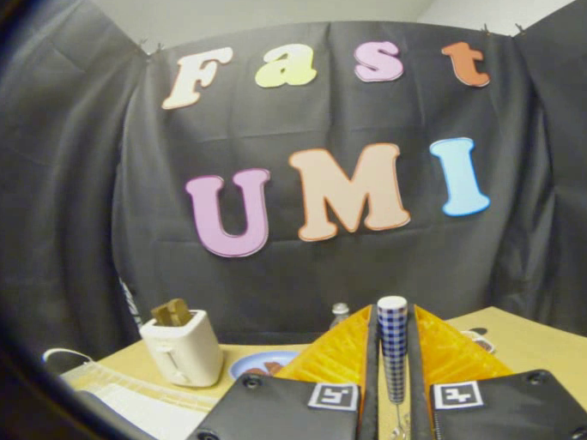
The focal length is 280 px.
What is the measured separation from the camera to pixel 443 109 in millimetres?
870

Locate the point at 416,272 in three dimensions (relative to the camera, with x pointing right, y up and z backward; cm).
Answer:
(39.1, -20.5, -84.3)

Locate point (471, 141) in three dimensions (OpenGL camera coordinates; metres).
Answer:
(0.632, 0.335, -0.833)

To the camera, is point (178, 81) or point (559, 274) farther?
point (178, 81)

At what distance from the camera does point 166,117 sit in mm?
962

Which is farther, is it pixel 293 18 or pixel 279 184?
pixel 293 18

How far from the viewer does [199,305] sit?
0.937 m

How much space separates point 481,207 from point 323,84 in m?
0.777

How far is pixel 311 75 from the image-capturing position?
0.931 m

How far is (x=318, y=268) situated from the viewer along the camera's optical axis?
896 millimetres

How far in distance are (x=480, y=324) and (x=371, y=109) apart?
89.2 cm

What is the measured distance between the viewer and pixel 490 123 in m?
0.825

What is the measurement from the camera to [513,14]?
747 mm

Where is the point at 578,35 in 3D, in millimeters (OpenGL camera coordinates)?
(978, 832, -391)

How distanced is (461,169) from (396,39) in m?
0.741

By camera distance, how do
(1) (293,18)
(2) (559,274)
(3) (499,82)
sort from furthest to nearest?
(1) (293,18) > (3) (499,82) > (2) (559,274)

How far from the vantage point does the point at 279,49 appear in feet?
3.139

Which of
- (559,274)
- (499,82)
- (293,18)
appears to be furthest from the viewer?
(293,18)

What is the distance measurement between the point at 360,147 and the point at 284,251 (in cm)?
46.4

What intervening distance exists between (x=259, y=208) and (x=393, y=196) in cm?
44.0

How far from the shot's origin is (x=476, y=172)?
0.821 meters

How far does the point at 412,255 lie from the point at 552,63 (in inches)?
43.58

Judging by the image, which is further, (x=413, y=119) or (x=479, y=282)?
(x=413, y=119)
